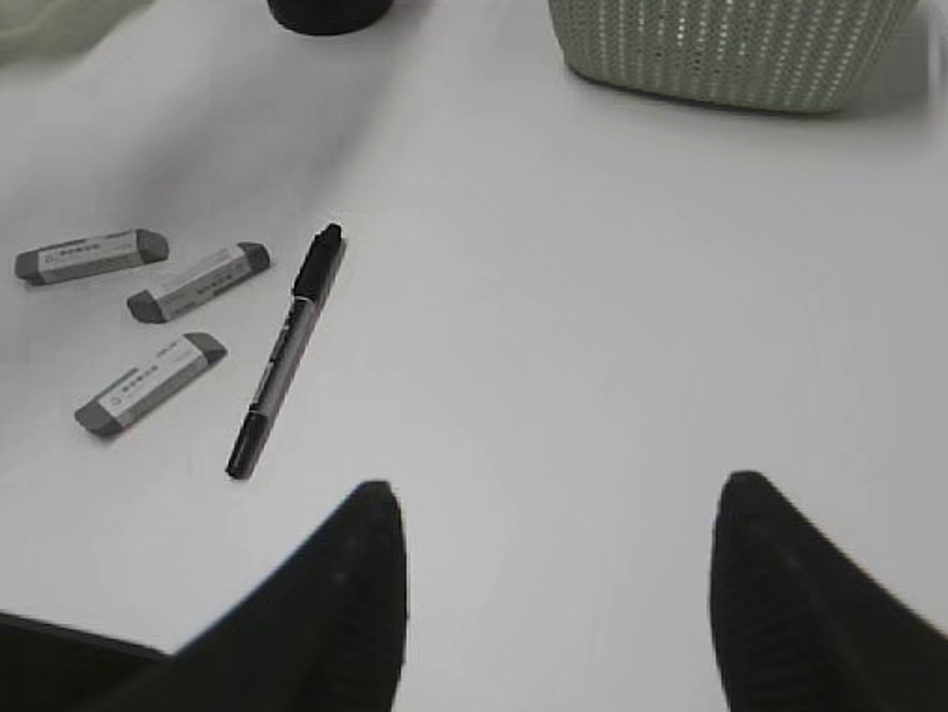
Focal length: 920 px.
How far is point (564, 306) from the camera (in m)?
0.43
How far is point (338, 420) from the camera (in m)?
0.39
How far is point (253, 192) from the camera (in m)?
0.47
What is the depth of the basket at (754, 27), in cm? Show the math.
Actual span: about 17.8 cm
Edges: (555, 28), (898, 28)
Span in the image = 898 - 555 = 343 px
Depth = focal length * actual span / span in the image = 920 * 17.8 / 343 = 47.7 cm
